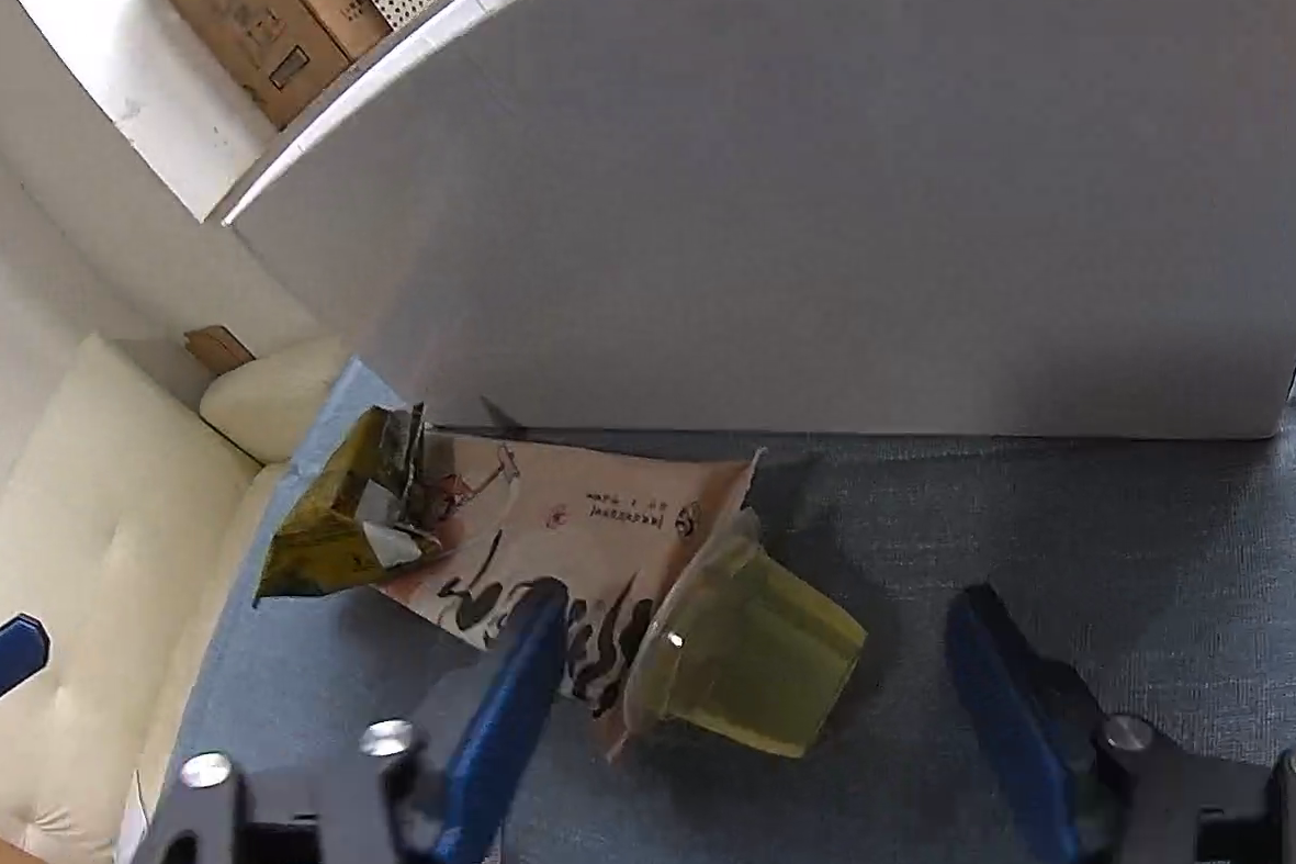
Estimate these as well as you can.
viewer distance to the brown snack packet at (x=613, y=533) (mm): 143
